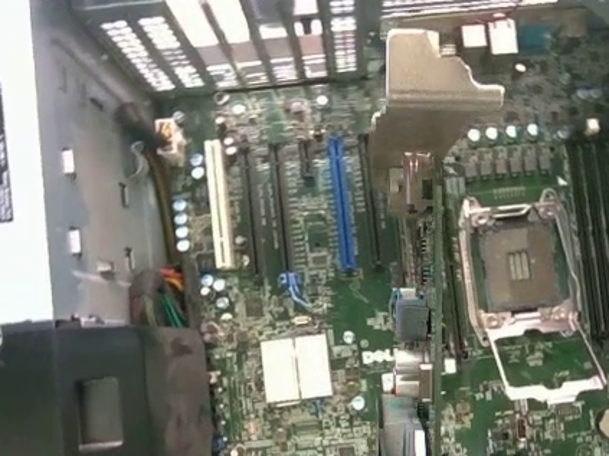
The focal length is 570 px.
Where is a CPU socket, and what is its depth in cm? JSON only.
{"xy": [521, 284], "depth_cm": 38.6}
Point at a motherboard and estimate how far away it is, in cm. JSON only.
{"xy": [288, 230], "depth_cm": 38.6}
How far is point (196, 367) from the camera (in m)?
0.34
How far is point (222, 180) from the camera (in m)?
0.38
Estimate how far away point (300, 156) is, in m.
0.39
